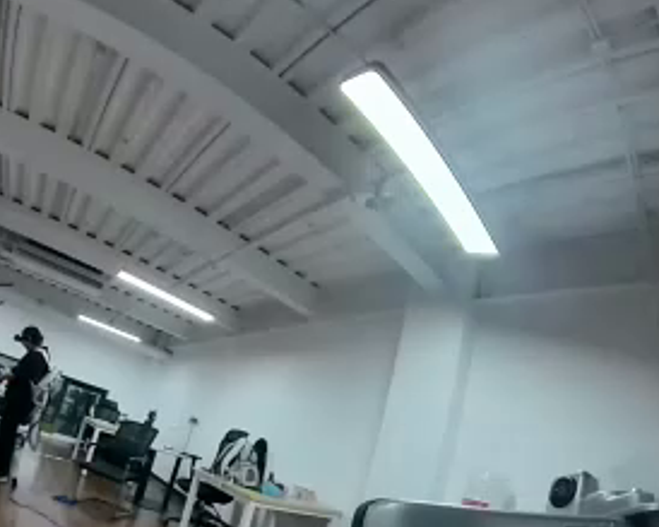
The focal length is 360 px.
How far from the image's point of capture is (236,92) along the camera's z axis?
6.129ft

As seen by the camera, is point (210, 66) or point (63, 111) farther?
point (63, 111)

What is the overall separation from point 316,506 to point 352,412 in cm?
93.0

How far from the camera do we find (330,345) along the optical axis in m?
3.860

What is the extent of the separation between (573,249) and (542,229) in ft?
0.896

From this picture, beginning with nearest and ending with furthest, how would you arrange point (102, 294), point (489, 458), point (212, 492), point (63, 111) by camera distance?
point (489, 458), point (63, 111), point (212, 492), point (102, 294)

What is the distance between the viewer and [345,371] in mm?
3515

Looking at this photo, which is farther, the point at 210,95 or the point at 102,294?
the point at 102,294

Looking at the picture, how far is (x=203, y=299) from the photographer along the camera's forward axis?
16.814 ft

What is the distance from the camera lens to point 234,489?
2216mm

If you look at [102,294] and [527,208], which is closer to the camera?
[527,208]

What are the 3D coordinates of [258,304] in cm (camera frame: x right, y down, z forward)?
(-101.7, 56.6, 526.1)

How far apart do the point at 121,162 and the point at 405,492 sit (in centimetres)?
350.0

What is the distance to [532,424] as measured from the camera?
2174 millimetres

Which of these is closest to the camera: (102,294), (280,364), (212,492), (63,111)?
(63,111)

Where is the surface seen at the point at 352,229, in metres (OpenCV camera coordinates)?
(0.195, -0.289, 3.285)

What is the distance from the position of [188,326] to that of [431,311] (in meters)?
4.192

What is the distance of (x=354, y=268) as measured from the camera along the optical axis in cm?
379.9

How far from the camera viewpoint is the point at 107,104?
95.16 inches

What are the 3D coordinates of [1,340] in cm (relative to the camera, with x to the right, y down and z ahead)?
(-540.4, 88.9, 452.2)

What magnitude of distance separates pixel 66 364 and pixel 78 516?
12.021 ft

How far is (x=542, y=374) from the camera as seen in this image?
2332mm

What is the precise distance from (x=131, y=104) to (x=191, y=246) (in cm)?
140.9
